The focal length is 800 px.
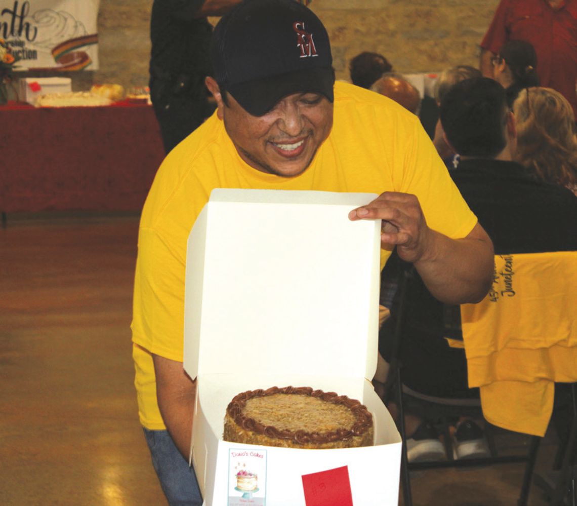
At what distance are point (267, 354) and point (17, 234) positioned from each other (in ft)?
16.4

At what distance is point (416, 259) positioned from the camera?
4.03ft

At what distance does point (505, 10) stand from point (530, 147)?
2.44 metres

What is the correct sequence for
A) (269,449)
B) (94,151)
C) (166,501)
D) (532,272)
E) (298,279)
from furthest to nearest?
1. (94,151)
2. (166,501)
3. (532,272)
4. (298,279)
5. (269,449)

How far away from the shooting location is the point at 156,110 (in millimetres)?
3844

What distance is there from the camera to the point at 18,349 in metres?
3.57

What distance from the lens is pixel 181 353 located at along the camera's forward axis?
1262 millimetres

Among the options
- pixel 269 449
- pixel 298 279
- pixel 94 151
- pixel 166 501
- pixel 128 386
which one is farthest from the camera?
pixel 94 151

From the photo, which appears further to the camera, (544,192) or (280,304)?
(544,192)

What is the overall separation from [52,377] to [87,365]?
16 centimetres

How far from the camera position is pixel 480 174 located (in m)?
2.14

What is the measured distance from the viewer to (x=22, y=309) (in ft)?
13.5

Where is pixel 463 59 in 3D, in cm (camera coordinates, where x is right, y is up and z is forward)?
(165, 182, 757)

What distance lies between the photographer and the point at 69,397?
3.08m

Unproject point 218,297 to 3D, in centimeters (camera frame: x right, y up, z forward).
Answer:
(-9, -6, 107)

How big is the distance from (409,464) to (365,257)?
1.16 m

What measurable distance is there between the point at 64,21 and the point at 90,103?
5.16 feet

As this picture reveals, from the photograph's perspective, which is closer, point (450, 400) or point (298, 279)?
point (298, 279)

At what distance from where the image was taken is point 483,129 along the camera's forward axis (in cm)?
229

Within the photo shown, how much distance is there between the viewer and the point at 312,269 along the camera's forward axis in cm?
110

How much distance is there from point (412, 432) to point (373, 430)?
1.44 meters

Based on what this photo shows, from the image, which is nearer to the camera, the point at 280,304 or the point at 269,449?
the point at 269,449

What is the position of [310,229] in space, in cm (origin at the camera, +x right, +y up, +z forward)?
(3, 3, 106)
